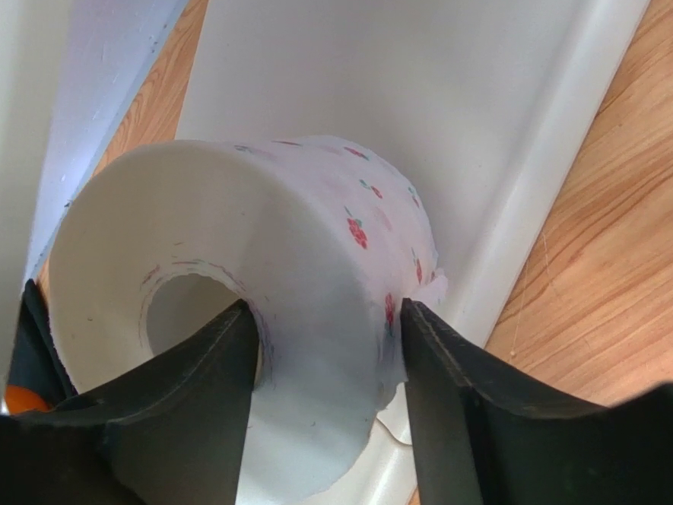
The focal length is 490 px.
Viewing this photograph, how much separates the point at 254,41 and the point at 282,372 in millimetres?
237

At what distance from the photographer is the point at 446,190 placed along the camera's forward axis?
229 mm

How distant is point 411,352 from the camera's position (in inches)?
5.00

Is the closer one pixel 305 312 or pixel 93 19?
pixel 305 312

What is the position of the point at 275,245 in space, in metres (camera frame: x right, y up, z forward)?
(-0.016, 0.002, 0.128)

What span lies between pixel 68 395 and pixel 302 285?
47.3 centimetres

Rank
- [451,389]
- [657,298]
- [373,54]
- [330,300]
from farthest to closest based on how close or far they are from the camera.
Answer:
[373,54] > [657,298] > [330,300] > [451,389]

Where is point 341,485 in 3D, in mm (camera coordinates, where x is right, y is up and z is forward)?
(3, -127, 264)

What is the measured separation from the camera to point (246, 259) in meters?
0.132

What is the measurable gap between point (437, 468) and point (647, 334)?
0.147 m

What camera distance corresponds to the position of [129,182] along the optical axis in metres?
0.136

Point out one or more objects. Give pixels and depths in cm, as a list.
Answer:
- white roll (306, 225): 12.4 cm
- bottom tier (488, 88): 21.6 cm

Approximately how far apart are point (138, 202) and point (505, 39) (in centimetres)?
16.6

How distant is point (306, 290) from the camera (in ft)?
0.423

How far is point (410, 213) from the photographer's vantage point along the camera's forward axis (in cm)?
20.0

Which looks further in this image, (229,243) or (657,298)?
(657,298)

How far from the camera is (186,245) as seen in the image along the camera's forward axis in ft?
0.443

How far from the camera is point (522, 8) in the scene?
0.207 m
